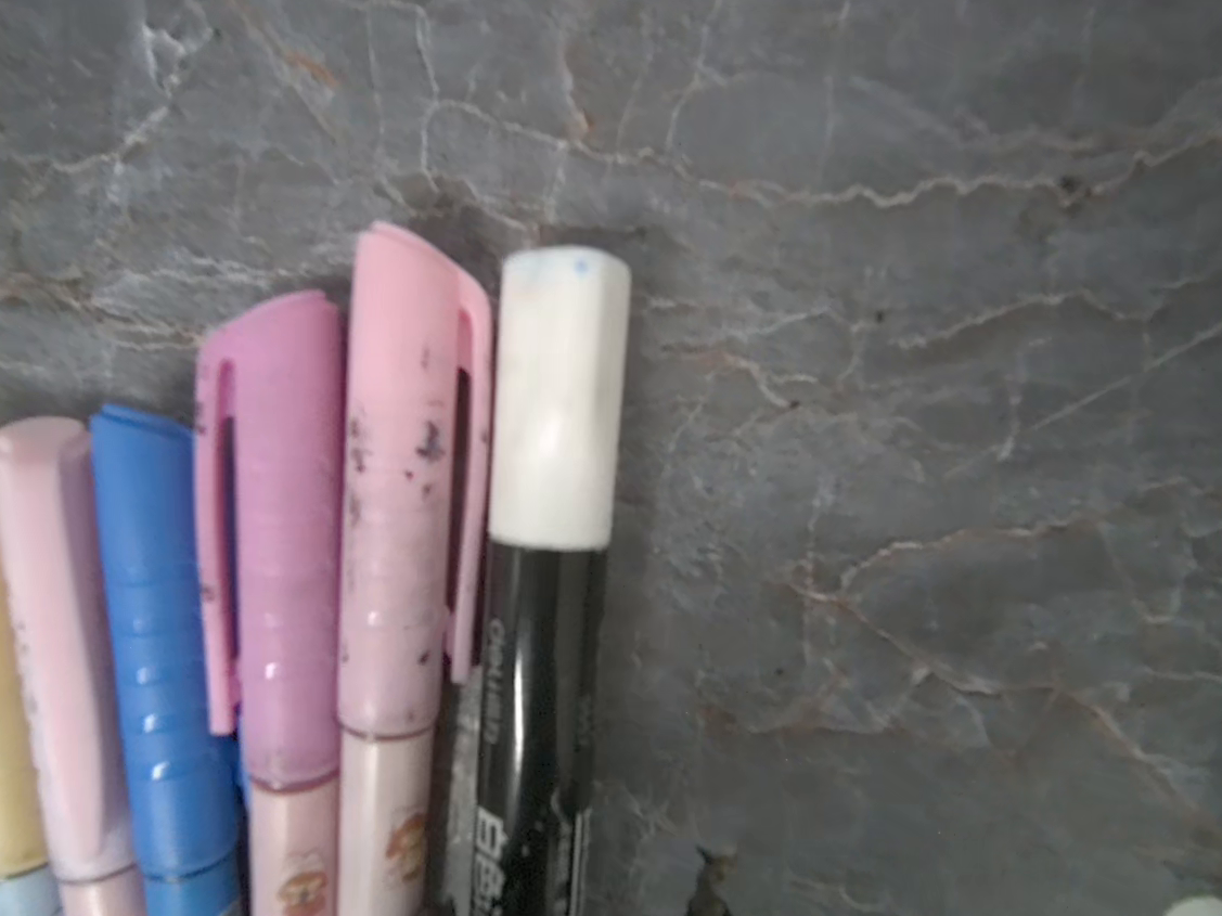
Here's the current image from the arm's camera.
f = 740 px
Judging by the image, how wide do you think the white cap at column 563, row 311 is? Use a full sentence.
Side to side, the width of the white cap at column 563, row 311 is about 1.5cm.

